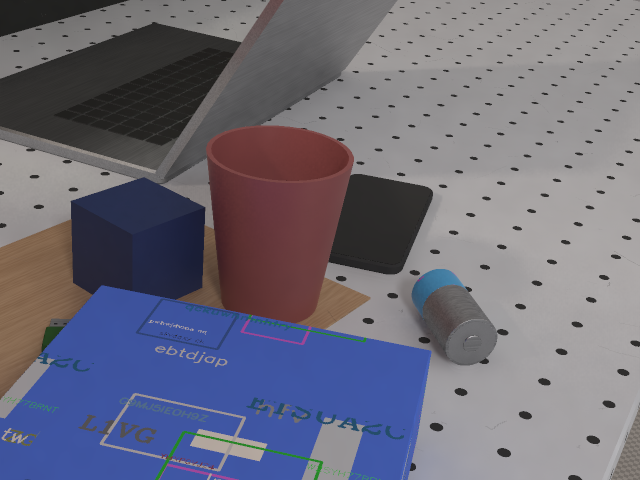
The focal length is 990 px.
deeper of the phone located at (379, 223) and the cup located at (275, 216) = The phone
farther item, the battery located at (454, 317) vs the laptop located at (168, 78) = The laptop
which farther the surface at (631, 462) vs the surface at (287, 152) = The surface at (631, 462)
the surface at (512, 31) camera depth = 51.4 inches
